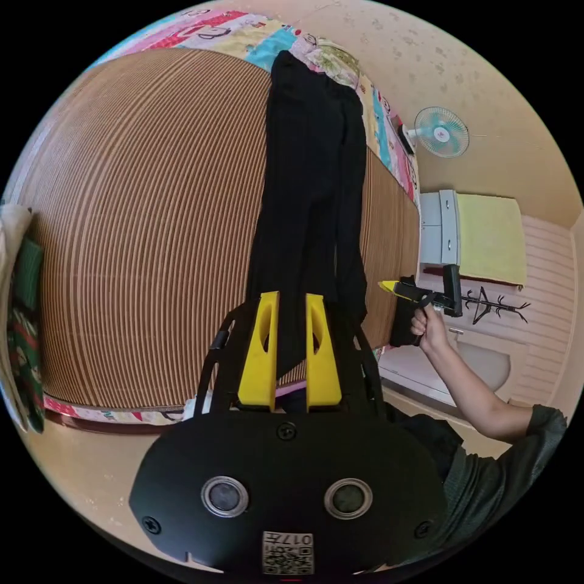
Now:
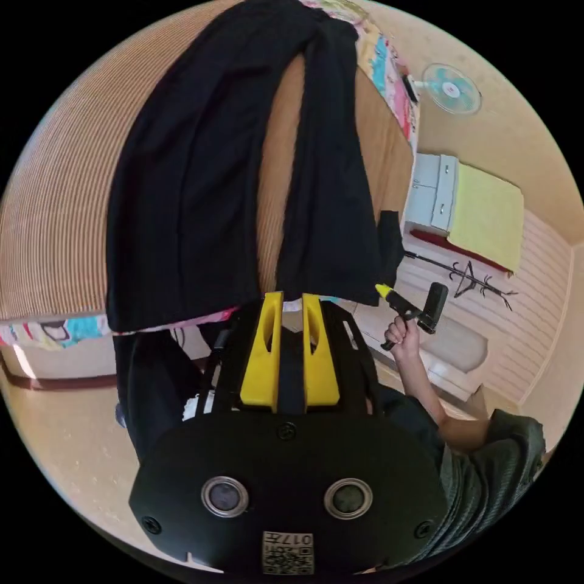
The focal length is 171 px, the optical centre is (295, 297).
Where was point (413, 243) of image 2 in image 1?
[428, 280]
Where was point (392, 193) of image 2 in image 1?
[407, 261]
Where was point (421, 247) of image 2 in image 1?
[435, 282]
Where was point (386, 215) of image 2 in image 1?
[404, 283]
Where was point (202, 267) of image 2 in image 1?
[301, 362]
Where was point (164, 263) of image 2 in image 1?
[281, 364]
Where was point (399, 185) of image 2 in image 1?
[411, 250]
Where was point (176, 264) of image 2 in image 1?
[287, 364]
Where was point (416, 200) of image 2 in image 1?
[425, 241]
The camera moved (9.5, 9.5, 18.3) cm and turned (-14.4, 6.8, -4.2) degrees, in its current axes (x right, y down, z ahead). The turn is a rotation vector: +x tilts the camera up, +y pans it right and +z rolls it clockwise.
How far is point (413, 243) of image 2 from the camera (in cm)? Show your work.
Match in image 1: (428, 280)
Lens distortion: too large to triangulate
Depth by eye: about 179.7 cm
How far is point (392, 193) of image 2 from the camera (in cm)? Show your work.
Match in image 1: (407, 261)
Lens distortion: too large to triangulate
Depth by eye: about 55.6 cm
